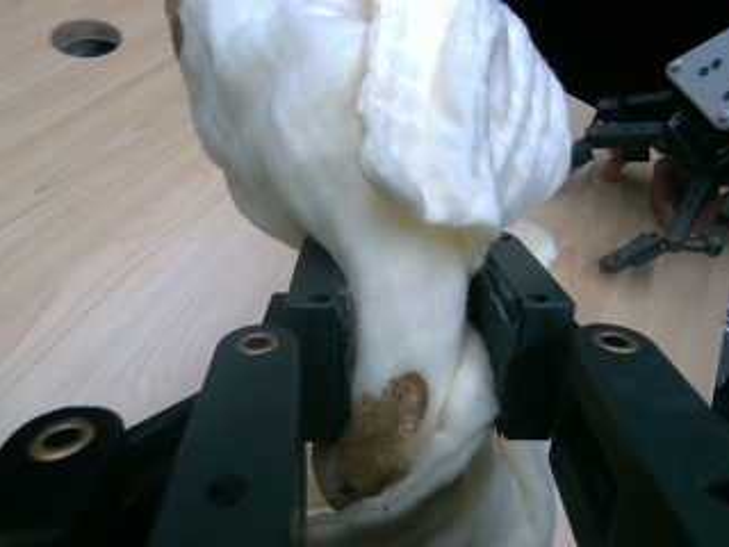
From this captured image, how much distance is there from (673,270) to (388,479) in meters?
0.364

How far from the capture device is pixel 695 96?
29.5 cm

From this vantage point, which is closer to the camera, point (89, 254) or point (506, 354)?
point (506, 354)

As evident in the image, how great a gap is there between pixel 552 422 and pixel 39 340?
26.3 cm

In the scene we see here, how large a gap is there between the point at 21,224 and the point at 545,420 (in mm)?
313

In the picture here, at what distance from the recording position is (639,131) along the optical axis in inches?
13.70

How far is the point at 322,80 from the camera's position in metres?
0.085

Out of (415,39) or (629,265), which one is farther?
(629,265)

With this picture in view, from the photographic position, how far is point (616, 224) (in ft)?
1.250

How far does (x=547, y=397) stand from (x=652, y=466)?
0.104ft

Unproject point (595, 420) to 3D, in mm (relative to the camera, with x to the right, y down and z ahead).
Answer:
(31, 19, 65)

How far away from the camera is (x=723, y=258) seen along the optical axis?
382 millimetres

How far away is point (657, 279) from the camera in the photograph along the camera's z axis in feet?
1.171

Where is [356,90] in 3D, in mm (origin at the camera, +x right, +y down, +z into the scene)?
(-1, -31, 84)

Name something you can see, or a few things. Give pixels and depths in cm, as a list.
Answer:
- cloth [390,172]: 8.0 cm

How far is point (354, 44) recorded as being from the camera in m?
0.085

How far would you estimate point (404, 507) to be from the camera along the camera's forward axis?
0.084 meters

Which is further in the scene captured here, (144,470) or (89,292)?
(89,292)
